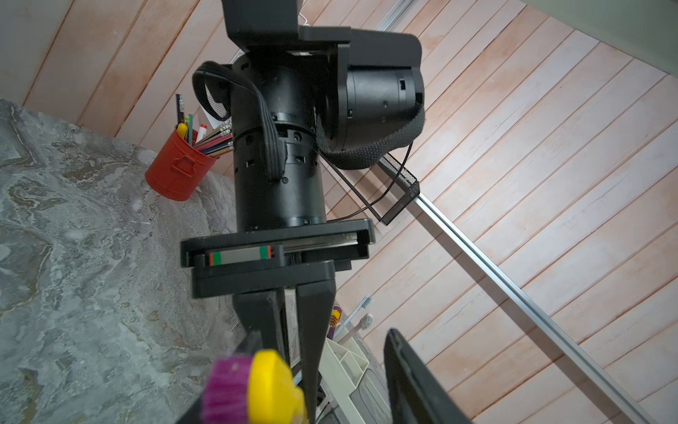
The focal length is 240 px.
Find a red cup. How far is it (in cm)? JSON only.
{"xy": [180, 166], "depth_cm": 46.5}
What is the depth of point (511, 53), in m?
0.689
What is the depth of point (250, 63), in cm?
14.8
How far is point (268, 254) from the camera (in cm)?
13.0
